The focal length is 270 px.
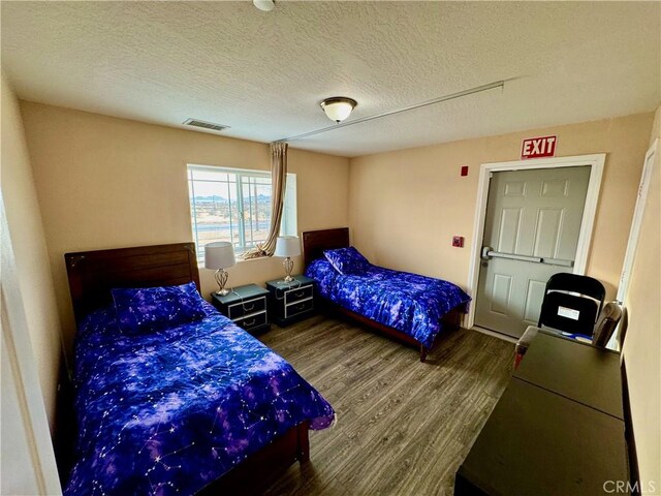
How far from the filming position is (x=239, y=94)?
1.86 m

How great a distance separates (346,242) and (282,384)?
305cm

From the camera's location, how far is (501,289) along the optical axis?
3.13 meters

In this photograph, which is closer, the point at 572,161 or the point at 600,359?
the point at 600,359

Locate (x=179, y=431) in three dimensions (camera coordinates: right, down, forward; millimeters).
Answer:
(-687, 833, 1222)

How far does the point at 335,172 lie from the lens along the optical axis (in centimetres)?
424

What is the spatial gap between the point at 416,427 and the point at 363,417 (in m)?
0.38

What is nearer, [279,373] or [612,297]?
[279,373]

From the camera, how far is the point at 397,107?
2084 mm

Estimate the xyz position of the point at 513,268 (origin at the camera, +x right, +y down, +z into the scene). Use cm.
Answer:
(205, 23, 301)

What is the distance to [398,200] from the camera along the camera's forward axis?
385 cm

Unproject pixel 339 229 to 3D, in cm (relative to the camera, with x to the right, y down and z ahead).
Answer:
(14, -29, 433)

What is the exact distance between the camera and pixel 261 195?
3590 mm

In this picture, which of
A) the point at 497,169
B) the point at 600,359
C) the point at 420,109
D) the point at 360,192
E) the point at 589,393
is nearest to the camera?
the point at 589,393

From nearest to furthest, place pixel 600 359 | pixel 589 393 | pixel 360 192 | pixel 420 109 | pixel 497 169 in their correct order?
1. pixel 589 393
2. pixel 600 359
3. pixel 420 109
4. pixel 497 169
5. pixel 360 192

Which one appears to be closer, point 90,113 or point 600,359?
point 600,359

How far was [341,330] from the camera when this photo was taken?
3305mm

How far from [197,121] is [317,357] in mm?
2519

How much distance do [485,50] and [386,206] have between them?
2.72m

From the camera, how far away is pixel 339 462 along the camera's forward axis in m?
1.66

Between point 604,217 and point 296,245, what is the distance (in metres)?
3.05

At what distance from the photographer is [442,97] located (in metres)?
1.87

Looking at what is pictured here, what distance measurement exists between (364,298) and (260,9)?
2667mm
